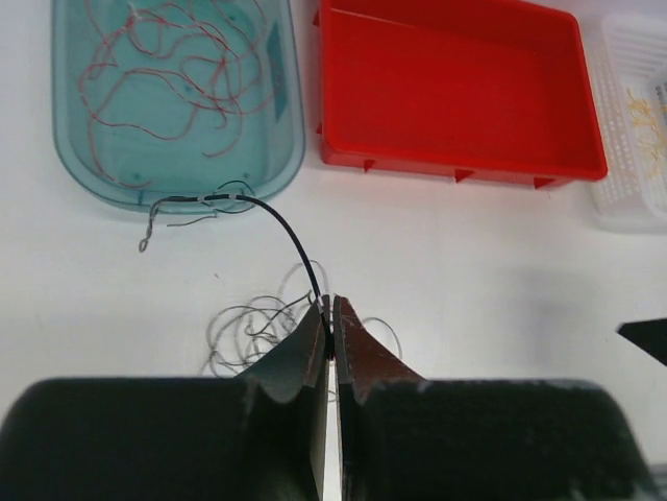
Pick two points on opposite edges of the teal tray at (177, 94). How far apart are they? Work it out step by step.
Real span ~ 25.3 cm
Edges: (53, 105), (300, 103)
Span in the image = sqrt((300 - 53)**2 + (105 - 103)**2) = 247 px
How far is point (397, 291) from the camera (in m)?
0.547
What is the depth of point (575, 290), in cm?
62.4
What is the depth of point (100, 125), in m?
0.486
